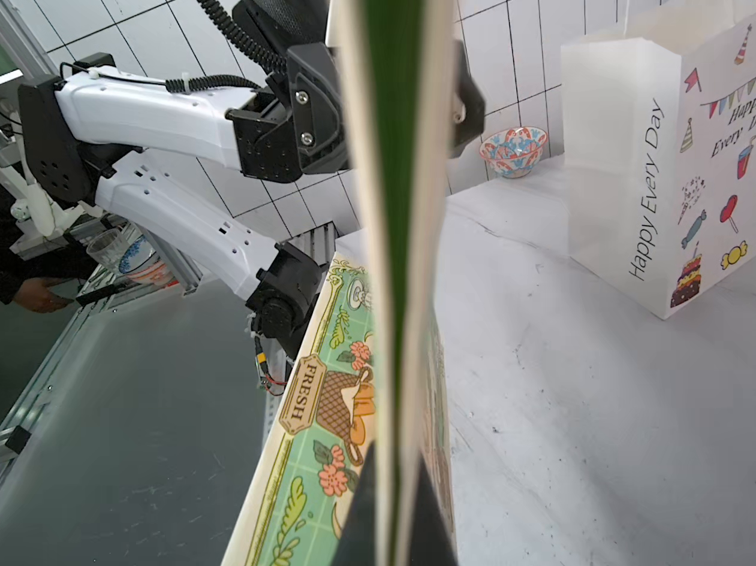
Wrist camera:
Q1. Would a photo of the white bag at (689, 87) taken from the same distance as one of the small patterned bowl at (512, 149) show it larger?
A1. yes

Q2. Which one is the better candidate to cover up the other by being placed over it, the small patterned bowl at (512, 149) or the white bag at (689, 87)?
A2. the white bag

